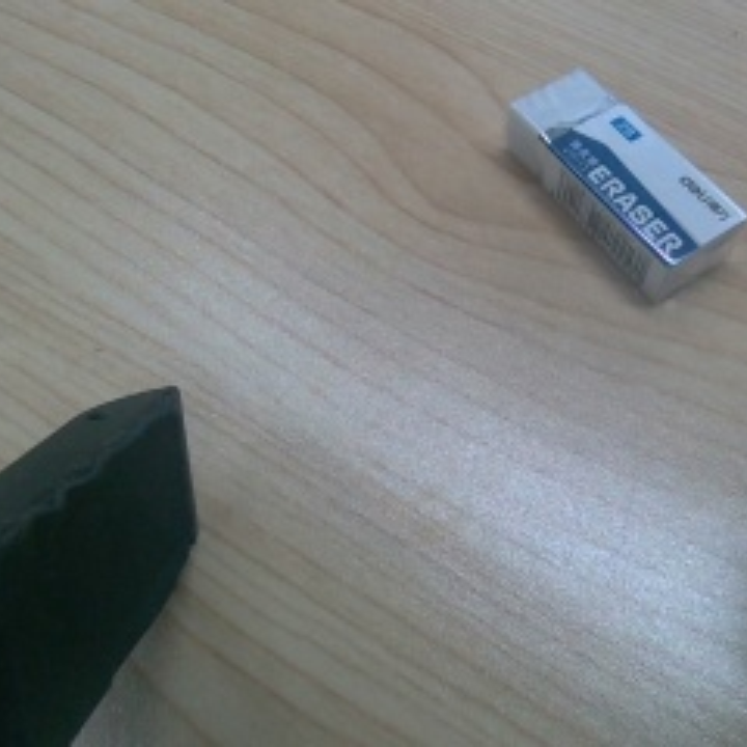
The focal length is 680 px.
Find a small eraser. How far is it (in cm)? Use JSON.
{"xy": [661, 216], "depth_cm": 10.9}
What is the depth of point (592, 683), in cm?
8.9
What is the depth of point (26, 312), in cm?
11.4
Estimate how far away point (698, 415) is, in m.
0.105
